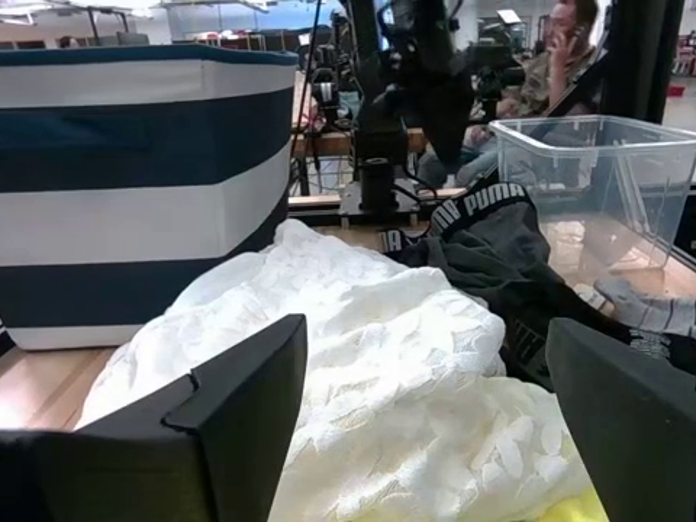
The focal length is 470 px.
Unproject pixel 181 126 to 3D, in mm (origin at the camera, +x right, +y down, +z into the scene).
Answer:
(-128, -104, 378)

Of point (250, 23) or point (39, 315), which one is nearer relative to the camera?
point (39, 315)

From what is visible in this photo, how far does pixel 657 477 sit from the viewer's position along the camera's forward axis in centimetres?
6.7

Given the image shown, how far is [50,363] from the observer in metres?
0.484

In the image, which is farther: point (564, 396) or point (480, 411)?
point (480, 411)

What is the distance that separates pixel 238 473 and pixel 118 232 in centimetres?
40.3

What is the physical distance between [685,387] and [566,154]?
473mm

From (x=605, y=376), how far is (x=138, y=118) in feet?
1.250

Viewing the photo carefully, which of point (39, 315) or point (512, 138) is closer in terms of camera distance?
point (39, 315)

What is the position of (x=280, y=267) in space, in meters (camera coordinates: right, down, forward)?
(-0.051, 0.005, 0.372)

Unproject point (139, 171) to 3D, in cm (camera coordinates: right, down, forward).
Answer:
(-16.8, -7.2, 39.7)

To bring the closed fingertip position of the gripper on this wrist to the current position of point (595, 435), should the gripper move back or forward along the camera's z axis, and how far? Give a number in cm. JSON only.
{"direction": "back", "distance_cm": 2.5}

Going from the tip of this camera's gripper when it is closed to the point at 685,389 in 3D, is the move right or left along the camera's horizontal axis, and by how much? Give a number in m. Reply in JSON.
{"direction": "right", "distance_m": 0.031}

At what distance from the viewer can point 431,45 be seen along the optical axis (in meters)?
0.466

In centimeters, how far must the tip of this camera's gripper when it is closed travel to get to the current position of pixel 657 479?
5.1

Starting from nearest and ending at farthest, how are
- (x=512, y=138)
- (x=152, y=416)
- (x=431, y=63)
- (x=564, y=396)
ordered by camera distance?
1. (x=152, y=416)
2. (x=564, y=396)
3. (x=431, y=63)
4. (x=512, y=138)

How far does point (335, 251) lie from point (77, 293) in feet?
0.853

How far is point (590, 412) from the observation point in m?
0.085

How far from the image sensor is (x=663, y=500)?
2.58 inches

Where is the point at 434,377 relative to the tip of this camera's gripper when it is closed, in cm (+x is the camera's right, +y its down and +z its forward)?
(2.1, 3.5, 11.2)

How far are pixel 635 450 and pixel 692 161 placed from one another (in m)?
0.546

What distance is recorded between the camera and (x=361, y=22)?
0.679 m

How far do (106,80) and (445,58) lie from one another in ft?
0.977

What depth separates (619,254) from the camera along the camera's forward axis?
0.553 m

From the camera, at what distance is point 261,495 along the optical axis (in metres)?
0.081

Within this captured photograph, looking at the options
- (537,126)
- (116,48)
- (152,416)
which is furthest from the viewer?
(537,126)

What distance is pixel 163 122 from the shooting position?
0.375 m
